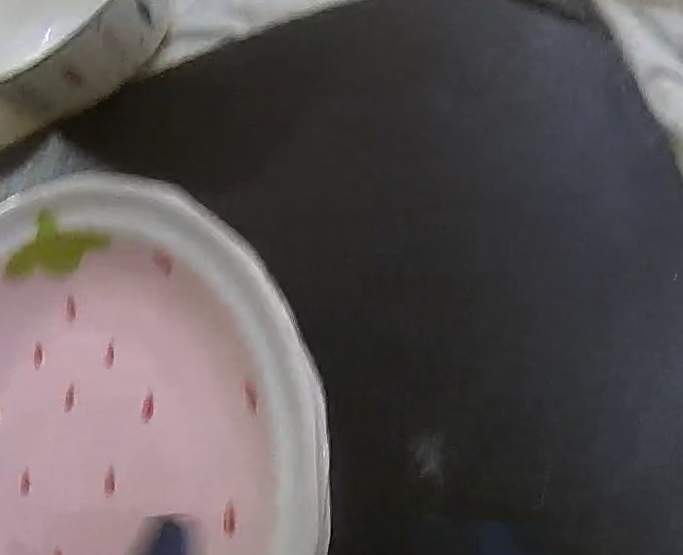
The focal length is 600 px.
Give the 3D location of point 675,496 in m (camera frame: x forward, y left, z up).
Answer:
(0.152, -0.103, -0.062)

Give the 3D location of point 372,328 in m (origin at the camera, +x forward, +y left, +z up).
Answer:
(0.194, -0.010, -0.017)

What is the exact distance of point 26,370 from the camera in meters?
0.21

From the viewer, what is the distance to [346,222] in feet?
0.69

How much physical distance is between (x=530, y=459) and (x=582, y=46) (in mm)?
158

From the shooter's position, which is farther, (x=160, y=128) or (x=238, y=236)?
(x=160, y=128)

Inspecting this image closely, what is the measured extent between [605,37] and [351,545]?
0.693 ft

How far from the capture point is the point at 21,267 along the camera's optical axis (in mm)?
202

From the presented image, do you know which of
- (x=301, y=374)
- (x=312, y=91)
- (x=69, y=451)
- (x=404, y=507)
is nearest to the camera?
(x=301, y=374)

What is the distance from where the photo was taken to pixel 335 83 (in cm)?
23.2

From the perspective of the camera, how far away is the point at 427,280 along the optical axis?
0.640 ft

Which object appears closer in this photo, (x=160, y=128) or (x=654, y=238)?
(x=654, y=238)

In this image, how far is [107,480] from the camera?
18.6 cm

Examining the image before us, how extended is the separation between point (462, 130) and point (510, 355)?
0.08m

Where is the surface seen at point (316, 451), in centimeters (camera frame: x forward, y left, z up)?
(14.3, 0.6, -4.3)

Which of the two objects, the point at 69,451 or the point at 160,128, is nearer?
the point at 69,451

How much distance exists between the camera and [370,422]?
184 millimetres

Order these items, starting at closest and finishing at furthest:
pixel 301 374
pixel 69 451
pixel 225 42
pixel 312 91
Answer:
pixel 301 374 < pixel 69 451 < pixel 312 91 < pixel 225 42

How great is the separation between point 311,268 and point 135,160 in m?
0.10

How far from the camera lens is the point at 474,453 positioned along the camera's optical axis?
173mm

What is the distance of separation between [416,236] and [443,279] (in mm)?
18

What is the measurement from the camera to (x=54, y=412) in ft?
0.65

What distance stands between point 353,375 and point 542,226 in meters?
0.08
